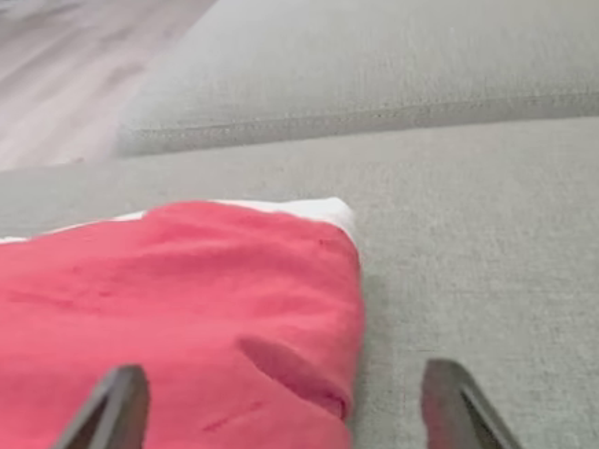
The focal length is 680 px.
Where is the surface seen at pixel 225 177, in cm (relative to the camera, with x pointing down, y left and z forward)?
(-2.4, 3.9, 36.7)

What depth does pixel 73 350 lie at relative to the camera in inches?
6.44

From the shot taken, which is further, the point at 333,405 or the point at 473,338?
the point at 473,338

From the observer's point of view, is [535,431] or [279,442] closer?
[279,442]

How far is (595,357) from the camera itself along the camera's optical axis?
20.9 centimetres

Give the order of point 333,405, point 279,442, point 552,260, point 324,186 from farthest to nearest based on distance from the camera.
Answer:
point 324,186 > point 552,260 > point 333,405 > point 279,442

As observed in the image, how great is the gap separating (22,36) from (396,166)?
2796 millimetres

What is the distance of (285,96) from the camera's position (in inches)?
23.41

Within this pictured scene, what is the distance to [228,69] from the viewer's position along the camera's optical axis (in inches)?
25.35

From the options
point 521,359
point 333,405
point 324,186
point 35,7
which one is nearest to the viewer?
point 333,405

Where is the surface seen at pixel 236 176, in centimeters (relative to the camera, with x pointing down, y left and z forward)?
(-2.5, 3.4, 36.9)

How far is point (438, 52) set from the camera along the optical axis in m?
0.602

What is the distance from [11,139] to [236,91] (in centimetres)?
129.5

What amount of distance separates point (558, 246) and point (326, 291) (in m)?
0.111

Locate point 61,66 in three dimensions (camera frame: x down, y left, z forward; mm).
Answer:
(-508, 777, 2272)

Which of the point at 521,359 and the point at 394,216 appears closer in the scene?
the point at 521,359

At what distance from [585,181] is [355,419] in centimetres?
18.0

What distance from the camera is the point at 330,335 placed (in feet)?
0.602

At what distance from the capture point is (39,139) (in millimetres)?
1686

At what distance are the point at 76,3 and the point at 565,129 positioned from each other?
321.7 centimetres

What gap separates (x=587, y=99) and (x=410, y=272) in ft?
1.175

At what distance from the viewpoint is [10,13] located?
3299 mm

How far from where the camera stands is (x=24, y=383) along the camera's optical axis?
157 millimetres
